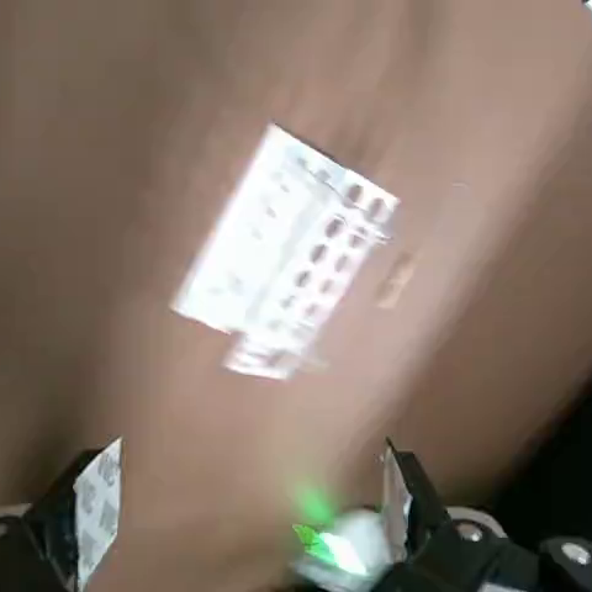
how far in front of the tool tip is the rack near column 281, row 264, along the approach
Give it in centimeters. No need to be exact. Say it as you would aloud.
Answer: forty-three centimetres
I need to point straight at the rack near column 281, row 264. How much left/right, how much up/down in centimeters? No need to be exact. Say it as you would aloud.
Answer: one centimetre right and four centimetres up
